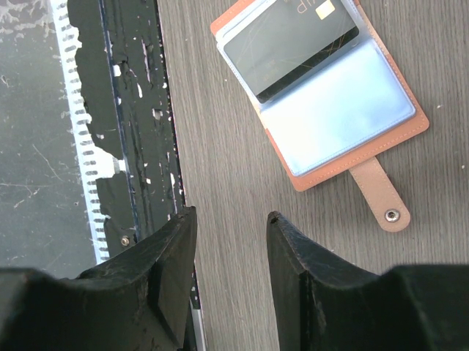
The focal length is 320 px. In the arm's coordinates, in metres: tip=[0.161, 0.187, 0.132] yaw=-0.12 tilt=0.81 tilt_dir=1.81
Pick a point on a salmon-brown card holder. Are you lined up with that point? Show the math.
Salmon-brown card holder: pixel (308, 58)
Going straight down, the gripper lands at: (284, 182)
Offset right in the image ≈ 0.020 m
Offset up in the image ≈ 0.095 m
Image right, in the arm's axes = (cos(yaw), sin(yaw)) = (cos(-0.12), sin(-0.12)) = (0.993, -0.120)
Image up, in the arm's axes = (-sin(yaw), cos(yaw)) = (0.120, 0.993)
Move = offset right × image right + offset up × image up = 0.020 × (0.993, -0.120) + 0.095 × (0.120, 0.993) = (0.031, 0.092) m
Goal = tip + move = (0.161, 0.187) + (0.031, 0.092) = (0.192, 0.279) m
Distance to move = √(0.031² + 0.092²) = 0.097 m
Lined up (within 0.02 m)? 0.097 ≥ 0.02, so no
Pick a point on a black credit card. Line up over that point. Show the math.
Black credit card: pixel (301, 28)
Going straight down, the gripper lands at: (284, 182)
Offset right in the image ≈ 0.015 m
Offset up in the image ≈ 0.115 m
Image right, in the arm's axes = (cos(yaw), sin(yaw)) = (cos(-0.12), sin(-0.12)) = (0.993, -0.120)
Image up, in the arm's axes = (-sin(yaw), cos(yaw)) = (0.120, 0.993)
Move = offset right × image right + offset up × image up = 0.015 × (0.993, -0.120) + 0.115 × (0.120, 0.993) = (0.029, 0.112) m
Goal = tip + move = (0.161, 0.187) + (0.029, 0.112) = (0.190, 0.299) m
Distance to move = √(0.029² + 0.112²) = 0.116 m
Lined up already (within 0.02 m)? 0.116 ≥ 0.02, so no
